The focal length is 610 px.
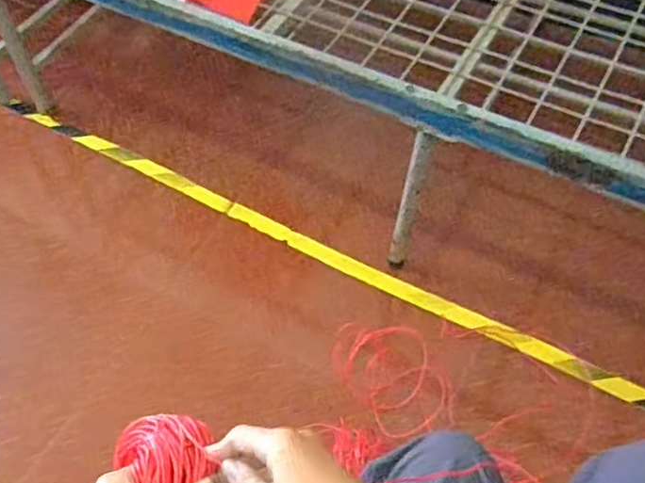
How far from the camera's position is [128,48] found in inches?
63.47

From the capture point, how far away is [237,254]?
1.431 m

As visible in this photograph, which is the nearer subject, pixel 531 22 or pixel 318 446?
pixel 318 446

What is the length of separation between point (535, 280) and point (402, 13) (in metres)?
0.750

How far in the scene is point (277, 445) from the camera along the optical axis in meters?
0.347

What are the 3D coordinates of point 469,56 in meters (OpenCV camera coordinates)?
(0.221, -0.280, 1.016)

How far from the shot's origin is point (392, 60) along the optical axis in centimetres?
101.9

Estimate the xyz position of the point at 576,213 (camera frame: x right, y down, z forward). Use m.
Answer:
(0.562, -0.053, 1.445)

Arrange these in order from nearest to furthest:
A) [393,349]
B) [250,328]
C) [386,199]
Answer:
[393,349]
[250,328]
[386,199]

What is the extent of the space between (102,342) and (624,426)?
3.513 ft

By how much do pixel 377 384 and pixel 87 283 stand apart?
76.9 centimetres

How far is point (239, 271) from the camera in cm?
142.4

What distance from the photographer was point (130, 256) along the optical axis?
4.940ft

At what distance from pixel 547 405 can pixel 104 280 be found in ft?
3.380

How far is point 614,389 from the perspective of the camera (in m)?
1.150

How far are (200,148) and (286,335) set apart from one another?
628 mm

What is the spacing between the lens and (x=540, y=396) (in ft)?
3.817

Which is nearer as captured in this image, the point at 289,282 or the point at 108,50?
the point at 289,282

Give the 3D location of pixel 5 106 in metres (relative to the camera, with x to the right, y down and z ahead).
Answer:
(-0.846, -0.352, 1.593)

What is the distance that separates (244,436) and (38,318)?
3.850 ft

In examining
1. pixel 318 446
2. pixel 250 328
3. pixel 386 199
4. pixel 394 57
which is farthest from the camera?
pixel 386 199

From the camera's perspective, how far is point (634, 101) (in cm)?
95.8

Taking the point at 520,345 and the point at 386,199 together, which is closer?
the point at 520,345
